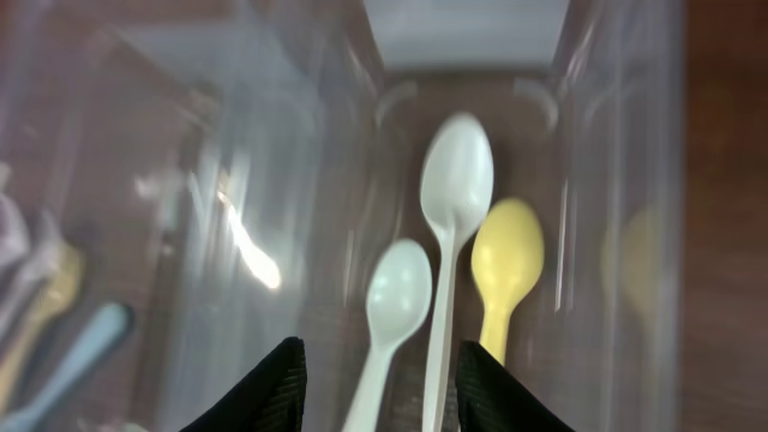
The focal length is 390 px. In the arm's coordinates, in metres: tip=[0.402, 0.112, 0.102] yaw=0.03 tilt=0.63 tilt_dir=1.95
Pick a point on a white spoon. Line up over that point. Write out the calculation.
White spoon: pixel (401, 282)
Where the gripper would land: (432, 314)
Offset right in the picture ≈ -0.015 m
Offset up in the picture ≈ 0.017 m
Picture right, in the arm's axes = (cos(yaw), sin(yaw)) = (cos(0.03), sin(0.03)) = (1.000, 0.030)
Picture up, in the arm's axes = (-sin(yaw), cos(yaw)) = (-0.030, 1.000)
Move = offset right · picture right + offset up · picture up = -0.015 · (1.000, 0.030) + 0.017 · (-0.030, 1.000) = (-0.016, 0.017) m
New position = tip + move = (0.402, 0.112) + (-0.016, 0.017) = (0.386, 0.129) m
Distance to move = √((-0.016)² + 0.017²) = 0.023 m
Already lined up (within 0.02 m)? 0.023 ≥ 0.02, so no
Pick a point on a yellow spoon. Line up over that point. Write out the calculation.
Yellow spoon: pixel (508, 252)
Where the gripper would land: (432, 314)
Offset right in the picture ≈ 0.038 m
Offset up in the picture ≈ 0.031 m
Picture right, in the arm's axes = (cos(yaw), sin(yaw)) = (cos(0.03), sin(0.03)) = (1.000, 0.030)
Picture up, in the arm's axes = (-sin(yaw), cos(yaw)) = (-0.030, 1.000)
Move = offset right · picture right + offset up · picture up = 0.038 · (1.000, 0.030) + 0.031 · (-0.030, 1.000) = (0.037, 0.032) m
New position = tip + move = (0.402, 0.112) + (0.037, 0.032) = (0.439, 0.144) m
Distance to move = √(0.037² + 0.032²) = 0.049 m
Already lined up (within 0.02 m)? 0.049 ≥ 0.02, so no
